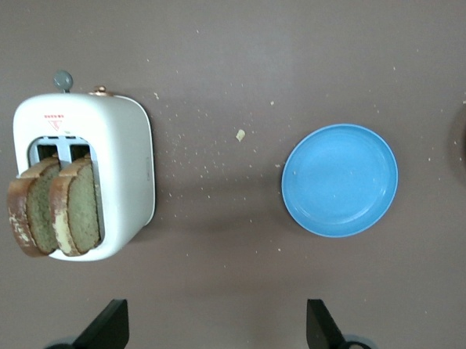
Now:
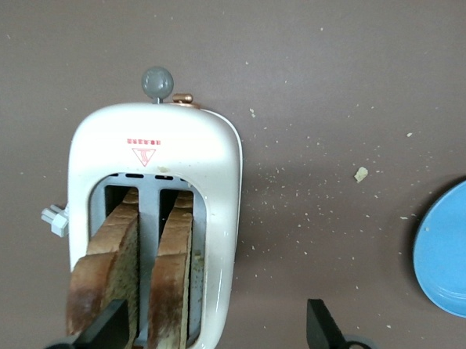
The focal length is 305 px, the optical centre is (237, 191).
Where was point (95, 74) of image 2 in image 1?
[43, 76]
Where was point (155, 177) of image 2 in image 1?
[65, 137]
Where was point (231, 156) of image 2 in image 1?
[110, 121]
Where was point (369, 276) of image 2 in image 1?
[258, 212]
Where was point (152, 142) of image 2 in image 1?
[59, 116]
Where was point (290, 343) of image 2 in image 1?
[208, 267]
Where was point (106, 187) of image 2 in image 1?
[37, 146]
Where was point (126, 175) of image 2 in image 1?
[48, 138]
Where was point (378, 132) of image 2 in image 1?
[249, 103]
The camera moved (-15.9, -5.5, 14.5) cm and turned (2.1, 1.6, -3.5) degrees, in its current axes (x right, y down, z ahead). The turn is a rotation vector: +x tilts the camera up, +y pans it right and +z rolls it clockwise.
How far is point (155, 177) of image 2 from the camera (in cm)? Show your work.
Same point in image 1: (65, 137)
Lens distortion: small
With the camera's turn undone = (65, 137) rotated by (-2.1, -1.6, 3.5) degrees = (58, 137)
Parallax in x = 58 - 155 = -97 px
Pixels from centre = 58 - 237 = -179 px
Depth = (focal length * move right - pixels from centre * move ahead) / parallax = (305 * (-15.9) - (-179) * 14.5) / (-97) = (-4849.5 - (-2595.5)) / (-97) = -2254 / (-97) = 23.2 cm
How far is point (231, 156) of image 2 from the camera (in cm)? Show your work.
Same point in image 1: (110, 121)
Lens distortion: small
With the camera's turn undone = (110, 121) rotated by (-2.1, -1.6, 3.5) degrees = (105, 124)
Parallax in x = 105 - 231 = -126 px
Pixels from centre = 105 - 237 = -132 px
Depth = (focal length * move right - pixels from centre * move ahead) / parallax = (305 * (-15.9) - (-132) * 14.5) / (-126) = (-4849.5 - (-1914)) / (-126) = -2935.5 / (-126) = 23.3 cm
